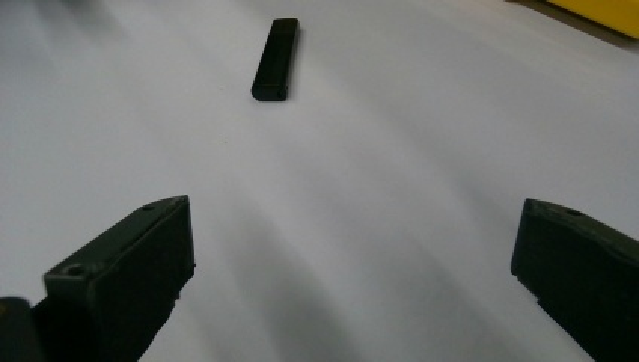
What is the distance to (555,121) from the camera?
149 mm

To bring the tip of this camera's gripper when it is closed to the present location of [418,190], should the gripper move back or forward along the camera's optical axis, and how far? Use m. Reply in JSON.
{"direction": "forward", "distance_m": 0.025}

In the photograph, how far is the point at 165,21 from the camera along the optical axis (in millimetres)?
225

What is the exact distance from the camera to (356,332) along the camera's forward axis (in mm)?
112

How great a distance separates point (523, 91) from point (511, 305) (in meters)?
0.106

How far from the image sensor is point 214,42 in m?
0.206

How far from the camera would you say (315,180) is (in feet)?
0.477

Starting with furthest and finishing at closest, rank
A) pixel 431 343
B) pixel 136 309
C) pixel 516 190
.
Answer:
pixel 516 190 → pixel 431 343 → pixel 136 309

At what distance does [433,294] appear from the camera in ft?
0.380

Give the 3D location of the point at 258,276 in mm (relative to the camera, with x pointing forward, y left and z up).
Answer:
(126, 23, -37)

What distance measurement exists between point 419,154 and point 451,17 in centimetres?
10.5

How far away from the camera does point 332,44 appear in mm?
193

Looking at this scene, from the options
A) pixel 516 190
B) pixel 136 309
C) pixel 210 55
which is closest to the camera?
pixel 136 309

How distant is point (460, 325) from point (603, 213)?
7.3 centimetres

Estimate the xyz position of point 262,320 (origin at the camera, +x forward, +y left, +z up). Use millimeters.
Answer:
(117, 20, -50)

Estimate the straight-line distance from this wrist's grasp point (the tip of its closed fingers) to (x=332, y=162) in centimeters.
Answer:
4.0

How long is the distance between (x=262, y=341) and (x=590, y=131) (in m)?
0.163

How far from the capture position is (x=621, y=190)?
129mm

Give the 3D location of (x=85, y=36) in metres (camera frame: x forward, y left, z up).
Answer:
(0.225, 0.162, 0.100)

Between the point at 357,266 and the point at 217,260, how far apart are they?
0.182ft

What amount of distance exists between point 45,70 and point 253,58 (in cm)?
13.8

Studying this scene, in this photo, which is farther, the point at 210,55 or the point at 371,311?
the point at 210,55

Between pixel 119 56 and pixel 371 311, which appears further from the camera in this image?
pixel 119 56

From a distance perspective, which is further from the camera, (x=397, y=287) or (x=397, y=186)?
(x=397, y=186)

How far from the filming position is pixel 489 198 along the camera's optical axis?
5.23 inches

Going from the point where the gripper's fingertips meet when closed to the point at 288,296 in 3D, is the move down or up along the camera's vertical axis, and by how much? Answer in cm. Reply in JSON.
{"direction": "down", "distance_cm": 3.6}

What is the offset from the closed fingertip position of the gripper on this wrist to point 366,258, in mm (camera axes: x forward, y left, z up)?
(13, -10, -23)
